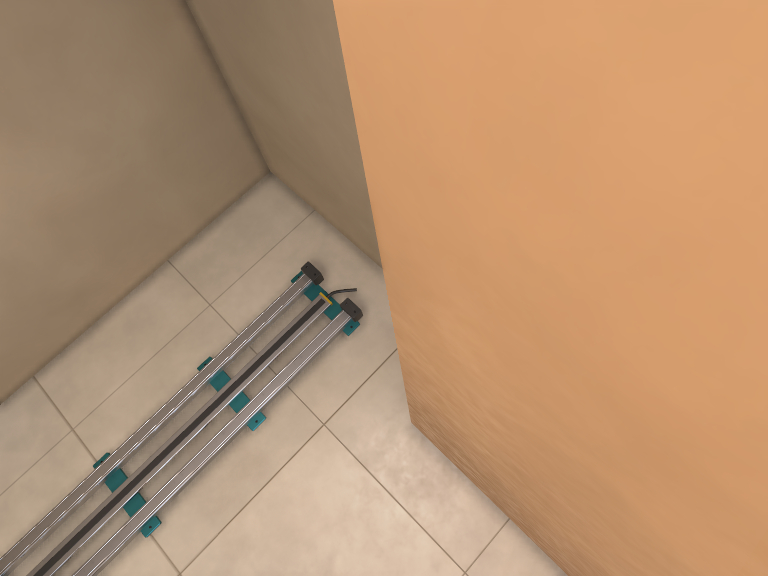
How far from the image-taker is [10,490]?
1.597m

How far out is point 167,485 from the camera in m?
1.530

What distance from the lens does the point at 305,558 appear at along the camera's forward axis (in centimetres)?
146.9

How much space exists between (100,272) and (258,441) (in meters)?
0.768

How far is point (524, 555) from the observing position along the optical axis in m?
1.432

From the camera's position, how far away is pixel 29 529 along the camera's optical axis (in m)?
1.551

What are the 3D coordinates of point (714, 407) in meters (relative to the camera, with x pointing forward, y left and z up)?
(0.179, -0.120, -0.043)

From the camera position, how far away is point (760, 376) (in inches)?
5.80

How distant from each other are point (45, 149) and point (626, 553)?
145.3 centimetres

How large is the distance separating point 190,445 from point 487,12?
1724 mm

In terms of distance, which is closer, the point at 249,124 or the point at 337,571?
the point at 337,571

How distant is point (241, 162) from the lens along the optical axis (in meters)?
1.798

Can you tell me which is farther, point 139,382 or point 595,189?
point 139,382

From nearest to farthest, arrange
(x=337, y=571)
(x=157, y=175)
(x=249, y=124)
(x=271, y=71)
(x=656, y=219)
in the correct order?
(x=656, y=219) → (x=271, y=71) → (x=337, y=571) → (x=157, y=175) → (x=249, y=124)

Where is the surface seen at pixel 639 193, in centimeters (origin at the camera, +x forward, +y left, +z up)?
(12.9, -6.7, 2.5)

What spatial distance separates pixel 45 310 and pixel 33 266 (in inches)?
8.03

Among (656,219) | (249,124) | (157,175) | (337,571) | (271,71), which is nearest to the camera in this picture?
(656,219)

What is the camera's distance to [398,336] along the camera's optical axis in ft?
1.859

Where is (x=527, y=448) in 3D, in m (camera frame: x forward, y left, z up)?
(0.489, -0.142, -0.159)

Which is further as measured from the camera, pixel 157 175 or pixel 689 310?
pixel 157 175

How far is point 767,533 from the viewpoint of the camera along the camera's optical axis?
0.733 ft

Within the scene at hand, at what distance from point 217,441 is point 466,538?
81.9 cm

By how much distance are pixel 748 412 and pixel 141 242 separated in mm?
1808
